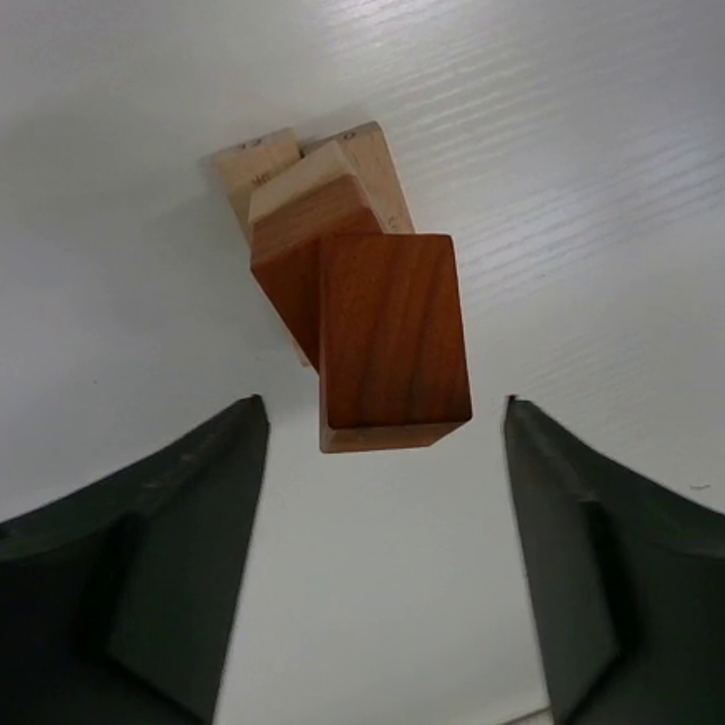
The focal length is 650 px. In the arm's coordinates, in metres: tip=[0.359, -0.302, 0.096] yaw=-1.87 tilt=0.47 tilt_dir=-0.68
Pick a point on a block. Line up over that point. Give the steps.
Block: pixel (396, 393)
Spot straight below the gripper: (382, 409)
Offset right in the picture ≈ 0.001 m
Offset up in the picture ≈ 0.013 m
Picture right, in the arm's axes = (cos(yaw), sin(yaw)) = (cos(-1.87), sin(-1.87)) = (-0.295, -0.956)
Picture up, in the arm's axes = (-sin(yaw), cos(yaw)) = (0.956, -0.295)
Move = offset right × picture right + offset up × picture up = 0.001 × (-0.295, -0.956) + 0.013 × (0.956, -0.295) = (0.012, -0.005) m
Goal = tip + move = (0.359, -0.302) + (0.012, -0.005) = (0.371, -0.307) m
Length of the move = √(0.012² + (-0.005)²) = 0.013 m
Lined up already (within 0.02 m)? 0.013 < 0.02, so yes
